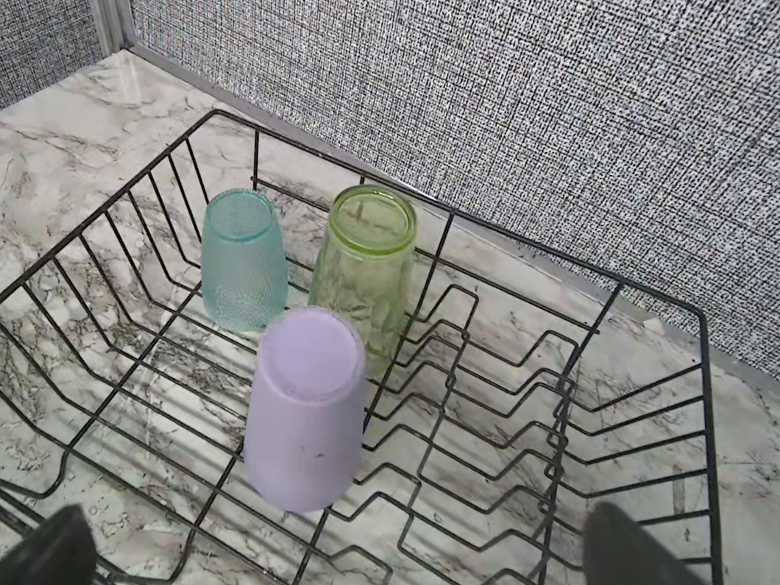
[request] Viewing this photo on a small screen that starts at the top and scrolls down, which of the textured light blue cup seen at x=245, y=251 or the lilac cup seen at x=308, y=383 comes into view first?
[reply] The textured light blue cup.
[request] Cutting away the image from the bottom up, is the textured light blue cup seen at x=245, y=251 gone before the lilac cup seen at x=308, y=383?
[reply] No.
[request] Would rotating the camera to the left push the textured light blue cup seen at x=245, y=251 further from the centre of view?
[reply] No.
